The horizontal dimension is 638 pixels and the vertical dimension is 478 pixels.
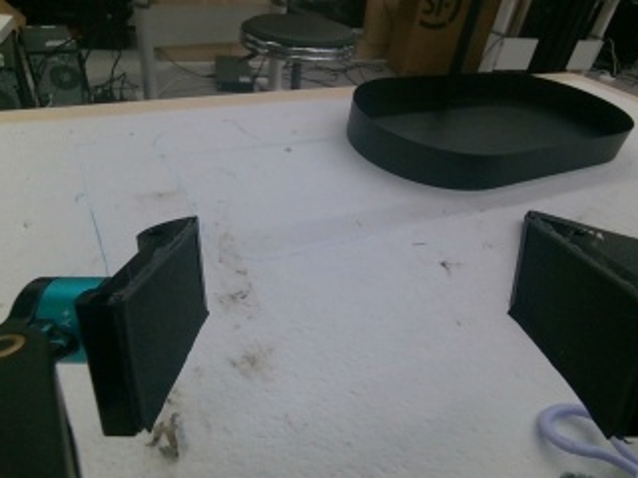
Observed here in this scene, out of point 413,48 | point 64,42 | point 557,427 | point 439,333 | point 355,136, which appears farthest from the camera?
point 413,48

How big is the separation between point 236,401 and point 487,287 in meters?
0.147

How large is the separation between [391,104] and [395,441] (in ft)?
1.073

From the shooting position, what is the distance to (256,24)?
1.125 metres

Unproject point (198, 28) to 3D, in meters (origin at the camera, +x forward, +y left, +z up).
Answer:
(1.691, 0.472, 0.825)

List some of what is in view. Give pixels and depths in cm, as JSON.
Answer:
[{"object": "tray", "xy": [485, 130], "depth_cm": 42.1}]

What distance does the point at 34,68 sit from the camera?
131.2cm

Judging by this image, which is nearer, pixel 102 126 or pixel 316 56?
pixel 102 126

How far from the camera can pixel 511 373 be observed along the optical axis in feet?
0.637

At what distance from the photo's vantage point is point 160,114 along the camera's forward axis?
360mm

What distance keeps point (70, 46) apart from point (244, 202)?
1432 millimetres

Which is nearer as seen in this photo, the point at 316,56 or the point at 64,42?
the point at 316,56

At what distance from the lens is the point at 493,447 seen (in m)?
0.165

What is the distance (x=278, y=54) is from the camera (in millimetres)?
1073

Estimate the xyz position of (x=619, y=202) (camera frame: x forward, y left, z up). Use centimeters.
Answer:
(33.6, -23.6, 2.9)

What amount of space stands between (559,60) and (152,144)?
261.7 centimetres

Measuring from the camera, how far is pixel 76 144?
1.007 feet

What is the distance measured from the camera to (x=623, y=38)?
133.71 inches
